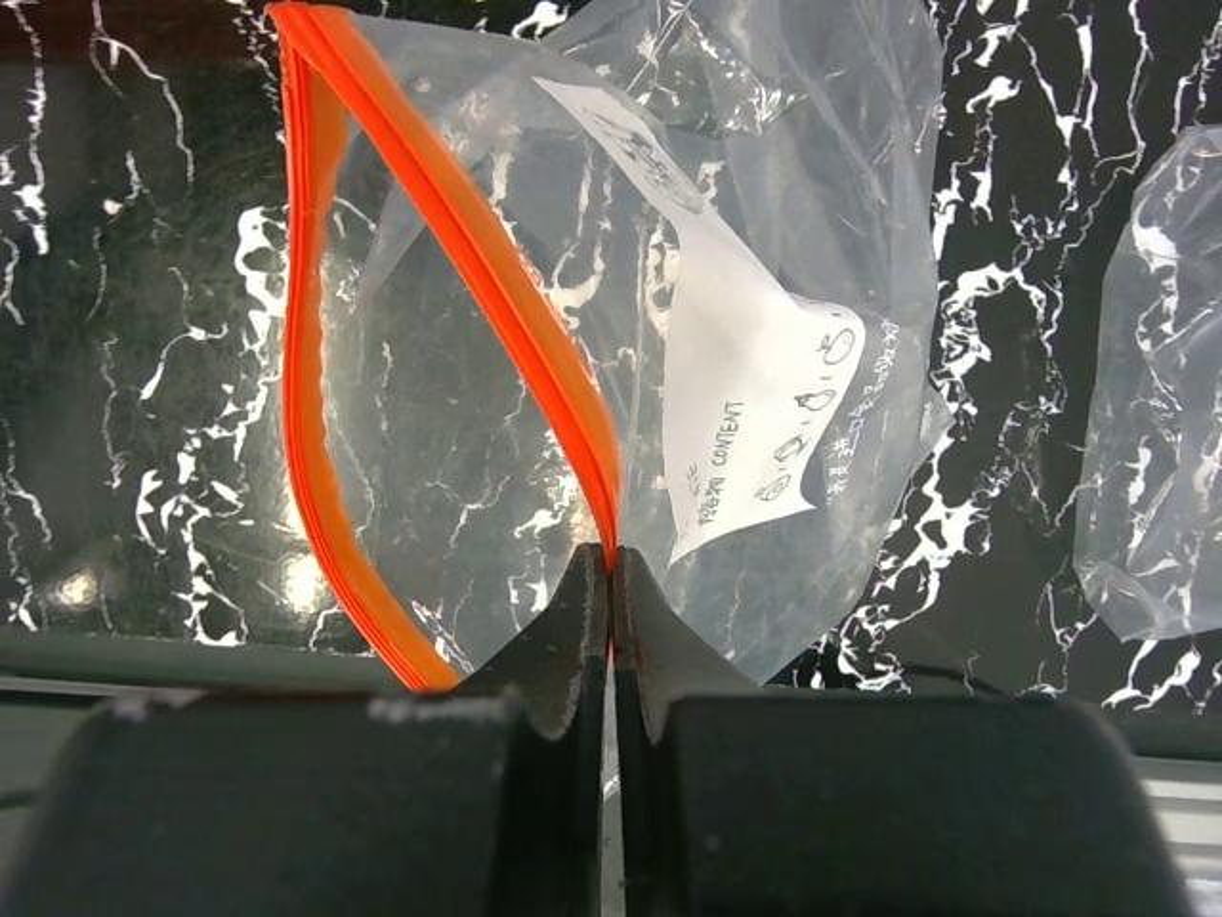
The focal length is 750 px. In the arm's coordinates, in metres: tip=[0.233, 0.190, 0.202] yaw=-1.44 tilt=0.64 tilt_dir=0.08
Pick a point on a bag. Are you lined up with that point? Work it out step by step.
Bag: at (1148, 545)
Spot straight below the gripper: (601, 410)
Gap right in the image ~ 0.271 m
Gap up in the image ~ -0.073 m
Image right, in the arm's axes = (cos(yaw), sin(yaw)) = (cos(-1.44), sin(-1.44)) = (0.130, -0.991)
Image up, in the arm's axes = (-sin(yaw), cos(yaw)) = (0.991, 0.130)
Move = gap right * image right + gap up * image up = 0.271 * (0.130, -0.991) + (-0.073) * (0.991, 0.130) = (-0.037, -0.278) m
Goal = tip + move = (0.233, 0.190) + (-0.037, -0.278) = (0.196, -0.088) m
Length of the move = sqrt((-0.037)**2 + (-0.278)**2) = 0.280 m
Lined up (within 0.02 m)? 0.280 >= 0.02, so no
